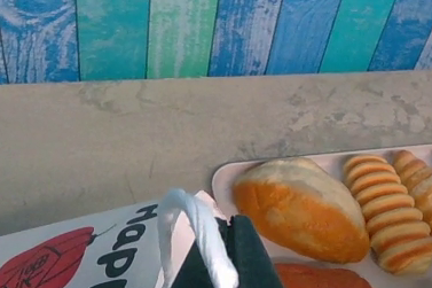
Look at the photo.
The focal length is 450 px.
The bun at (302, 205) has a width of 8.7 cm.
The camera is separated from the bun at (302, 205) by 44.1 cm.
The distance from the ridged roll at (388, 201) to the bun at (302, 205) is 10.9 cm.
